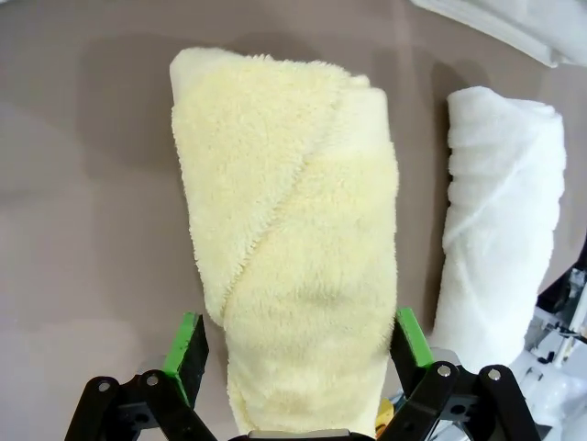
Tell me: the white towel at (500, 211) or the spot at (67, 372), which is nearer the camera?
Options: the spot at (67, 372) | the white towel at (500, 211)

the spot at (67, 372)

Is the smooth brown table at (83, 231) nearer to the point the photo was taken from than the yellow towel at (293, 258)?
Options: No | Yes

No

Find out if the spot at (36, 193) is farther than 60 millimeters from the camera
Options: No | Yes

Yes

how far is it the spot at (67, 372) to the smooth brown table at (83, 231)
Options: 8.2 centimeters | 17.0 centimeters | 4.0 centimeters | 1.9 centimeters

8.2 centimeters

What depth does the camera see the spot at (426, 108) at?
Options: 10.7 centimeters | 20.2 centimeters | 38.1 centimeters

20.2 centimeters

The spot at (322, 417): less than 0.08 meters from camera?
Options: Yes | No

No

